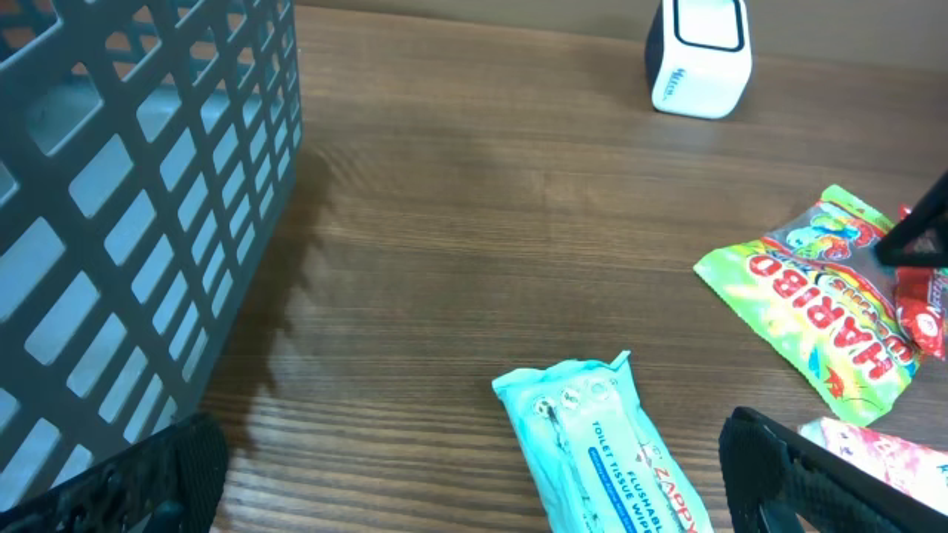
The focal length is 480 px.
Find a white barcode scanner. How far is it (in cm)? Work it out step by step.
Position in the image: (699, 34)
Edges: (646, 59), (751, 59)
Size in the image = 751 - 646 = 105 px
True size ≈ 10.1 cm
Depth = focal length · true size / size in the image = 480 · 10.1 / 105 = 46.2 cm
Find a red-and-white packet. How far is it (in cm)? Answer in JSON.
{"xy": [920, 313], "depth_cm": 31.9}
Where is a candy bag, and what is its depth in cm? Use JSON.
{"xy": [802, 280], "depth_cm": 34.1}
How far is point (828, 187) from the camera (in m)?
0.442
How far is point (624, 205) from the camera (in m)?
0.408
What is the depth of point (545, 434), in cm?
25.3
